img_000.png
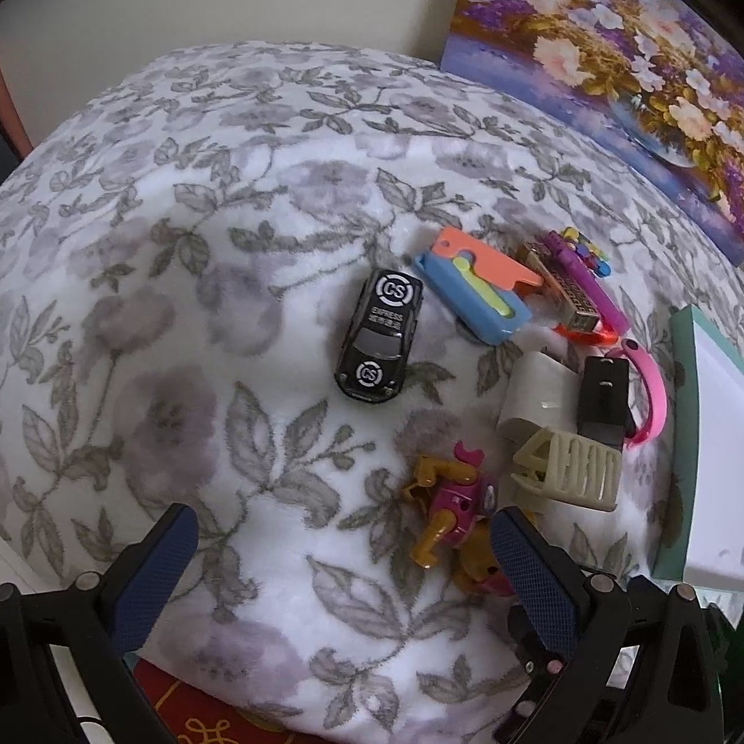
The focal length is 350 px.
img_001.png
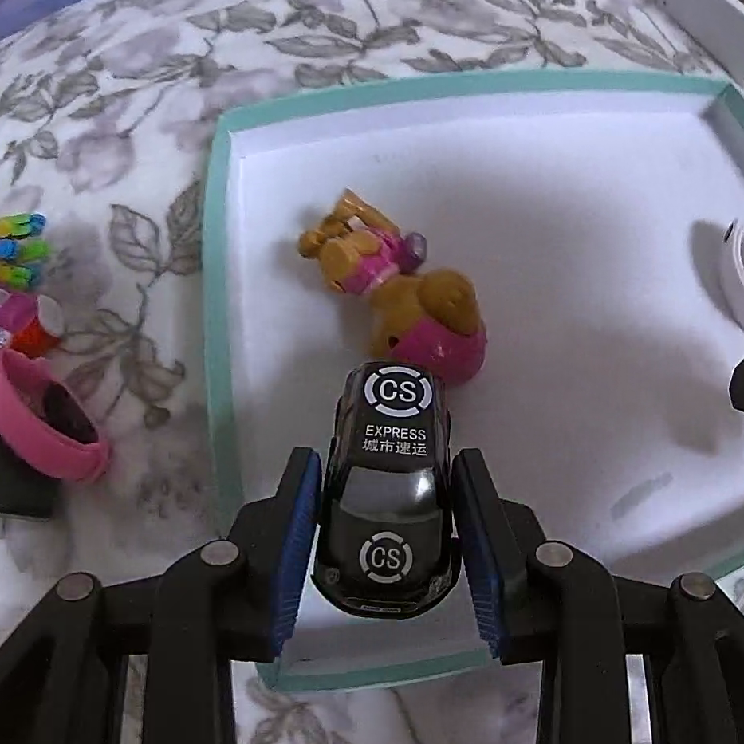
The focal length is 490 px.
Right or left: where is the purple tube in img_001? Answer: left
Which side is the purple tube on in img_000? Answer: right
